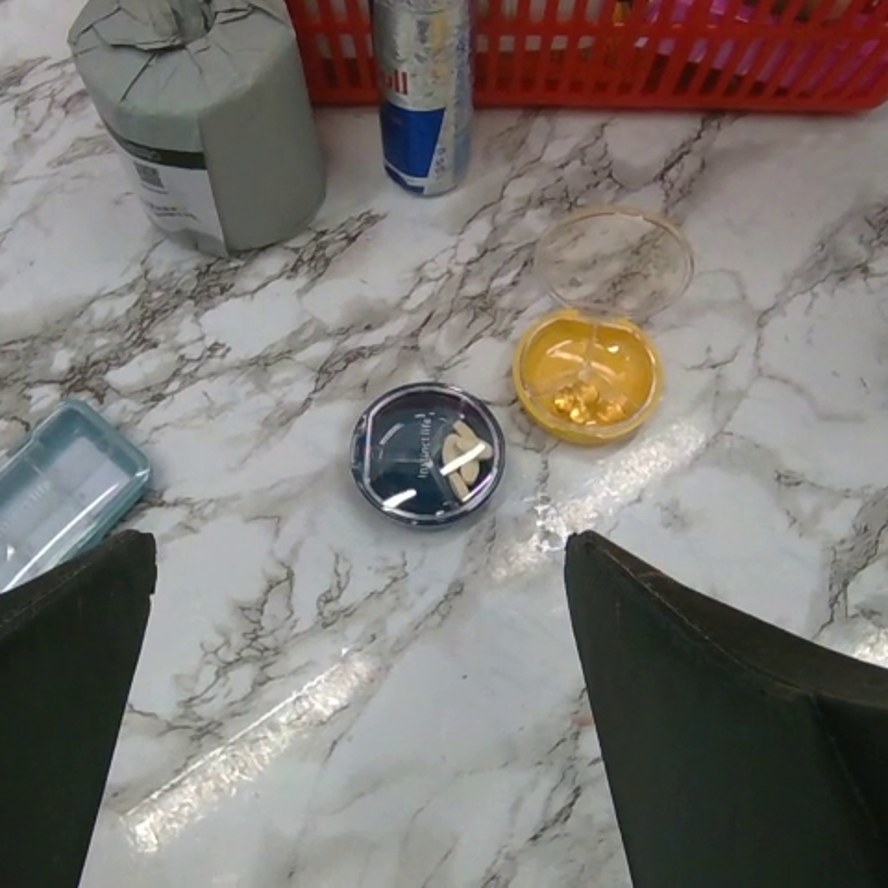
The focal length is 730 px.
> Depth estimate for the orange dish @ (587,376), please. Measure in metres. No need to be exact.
0.37
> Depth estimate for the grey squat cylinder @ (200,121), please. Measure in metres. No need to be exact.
0.33
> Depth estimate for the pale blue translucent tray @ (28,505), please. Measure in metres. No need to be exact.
0.36
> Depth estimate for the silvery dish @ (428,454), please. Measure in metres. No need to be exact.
0.35
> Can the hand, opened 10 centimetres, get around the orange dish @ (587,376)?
yes
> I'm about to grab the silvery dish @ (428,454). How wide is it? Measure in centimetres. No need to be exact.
7
